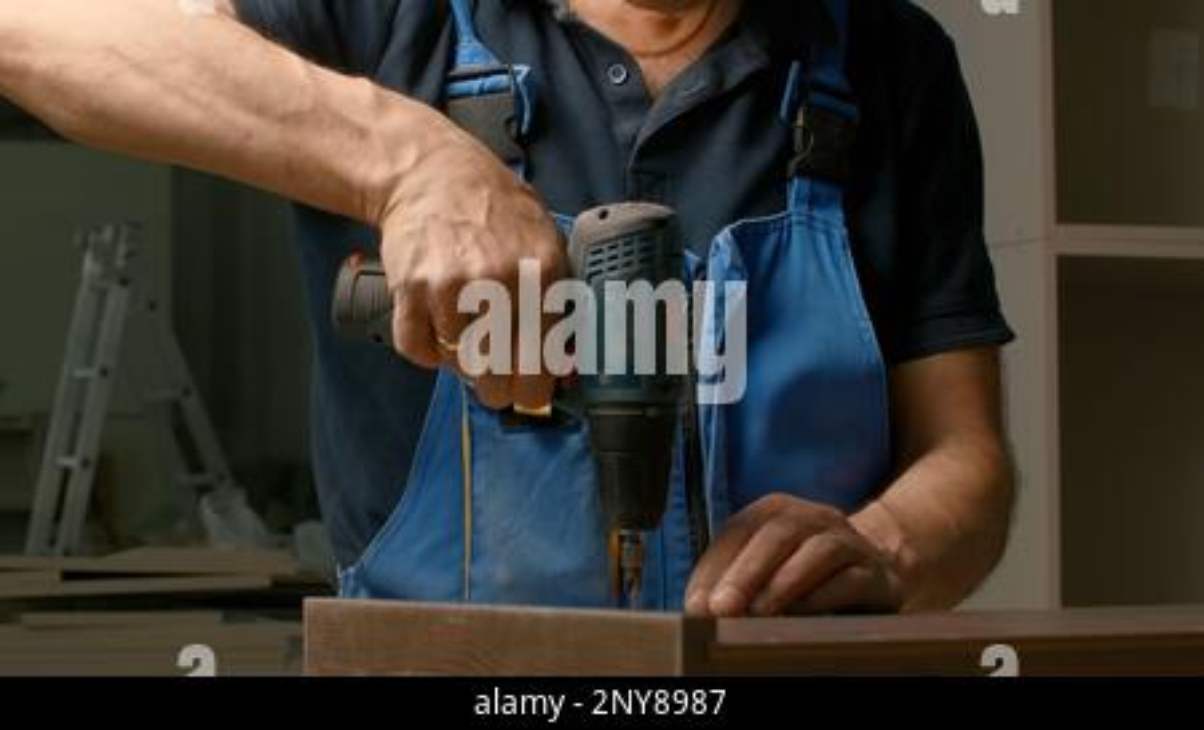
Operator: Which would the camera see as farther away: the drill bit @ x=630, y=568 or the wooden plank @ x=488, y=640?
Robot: I'd go with the drill bit.
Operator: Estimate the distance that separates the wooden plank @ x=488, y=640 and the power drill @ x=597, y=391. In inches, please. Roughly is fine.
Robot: I get 12 inches.
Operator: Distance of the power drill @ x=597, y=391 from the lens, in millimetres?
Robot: 1770 millimetres.
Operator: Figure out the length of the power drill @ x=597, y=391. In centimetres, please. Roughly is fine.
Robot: Best guess, 22 centimetres.
